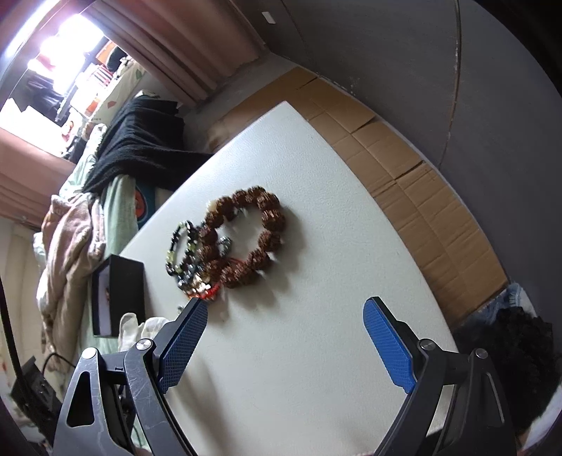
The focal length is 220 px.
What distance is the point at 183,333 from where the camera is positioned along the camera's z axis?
0.08m

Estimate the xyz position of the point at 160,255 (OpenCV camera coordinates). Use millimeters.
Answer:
(-169, 19, 261)

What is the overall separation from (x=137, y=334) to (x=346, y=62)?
89.0 centimetres

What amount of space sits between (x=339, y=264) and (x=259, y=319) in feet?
0.27

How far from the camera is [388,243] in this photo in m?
0.14

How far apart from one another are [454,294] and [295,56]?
1.30 metres

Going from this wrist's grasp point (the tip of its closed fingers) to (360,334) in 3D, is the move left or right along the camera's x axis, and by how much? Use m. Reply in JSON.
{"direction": "right", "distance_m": 0.052}

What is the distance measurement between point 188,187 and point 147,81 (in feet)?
4.64

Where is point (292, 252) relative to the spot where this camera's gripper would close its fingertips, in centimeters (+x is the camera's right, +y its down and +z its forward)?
(0.6, -2.7, 4.6)

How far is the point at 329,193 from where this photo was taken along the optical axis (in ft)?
0.57

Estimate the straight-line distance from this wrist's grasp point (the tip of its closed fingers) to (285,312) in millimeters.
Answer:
41

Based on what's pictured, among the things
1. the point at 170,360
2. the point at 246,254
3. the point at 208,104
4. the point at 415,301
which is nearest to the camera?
the point at 170,360

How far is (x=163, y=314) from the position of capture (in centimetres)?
23.2

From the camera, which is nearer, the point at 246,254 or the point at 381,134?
the point at 246,254

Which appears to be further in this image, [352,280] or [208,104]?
[208,104]

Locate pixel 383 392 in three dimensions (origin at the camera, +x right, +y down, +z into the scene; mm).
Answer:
(70, 106, 113)

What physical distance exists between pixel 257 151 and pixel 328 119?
67.3 cm

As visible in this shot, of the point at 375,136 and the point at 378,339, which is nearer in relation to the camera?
the point at 378,339

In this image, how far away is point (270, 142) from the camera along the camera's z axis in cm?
21.8

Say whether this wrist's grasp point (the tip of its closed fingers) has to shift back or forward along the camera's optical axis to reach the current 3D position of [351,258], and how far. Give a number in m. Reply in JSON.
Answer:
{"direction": "forward", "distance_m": 0.023}

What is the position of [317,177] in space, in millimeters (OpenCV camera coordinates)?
(29, -55, 181)

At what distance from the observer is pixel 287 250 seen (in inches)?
7.01

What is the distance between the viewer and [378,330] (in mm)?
90

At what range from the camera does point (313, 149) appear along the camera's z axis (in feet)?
0.62

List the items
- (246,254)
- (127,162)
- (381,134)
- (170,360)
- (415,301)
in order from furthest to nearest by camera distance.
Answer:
(381,134)
(127,162)
(246,254)
(415,301)
(170,360)

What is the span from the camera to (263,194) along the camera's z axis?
0.18m

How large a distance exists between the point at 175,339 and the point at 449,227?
64.3 cm
